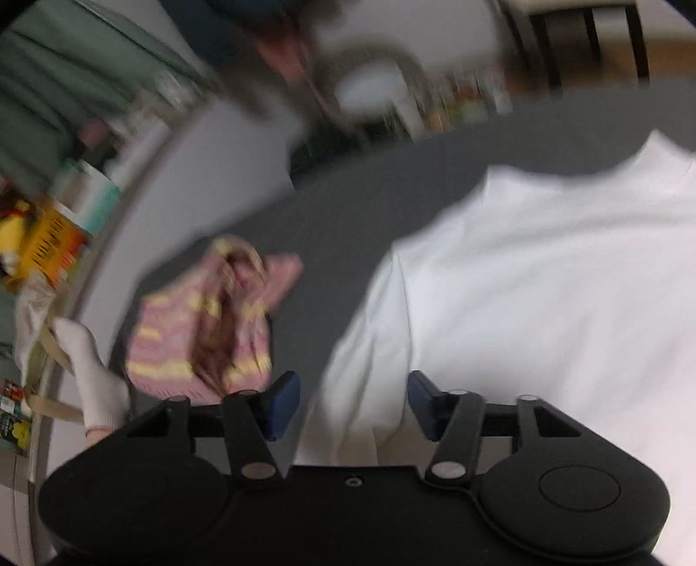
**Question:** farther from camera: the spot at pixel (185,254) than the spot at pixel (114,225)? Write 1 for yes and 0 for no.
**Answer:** 0

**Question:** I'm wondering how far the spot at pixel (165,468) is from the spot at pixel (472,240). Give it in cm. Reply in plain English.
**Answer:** The vector from the spot at pixel (472,240) to the spot at pixel (165,468) has a length of 20 cm.

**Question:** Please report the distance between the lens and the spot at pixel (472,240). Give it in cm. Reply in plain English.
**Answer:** The camera is separated from the spot at pixel (472,240) by 20 cm.

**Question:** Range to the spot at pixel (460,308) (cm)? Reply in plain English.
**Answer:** From where the picture was taken, the spot at pixel (460,308) is about 19 cm away.

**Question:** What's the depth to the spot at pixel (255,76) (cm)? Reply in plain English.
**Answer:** From where the picture was taken, the spot at pixel (255,76) is about 100 cm away.

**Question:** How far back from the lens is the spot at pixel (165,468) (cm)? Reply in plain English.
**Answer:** The spot at pixel (165,468) has a depth from the camera of 5 cm.

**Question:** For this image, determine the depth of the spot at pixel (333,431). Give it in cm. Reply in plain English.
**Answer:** The range from the camera to the spot at pixel (333,431) is 19 cm.

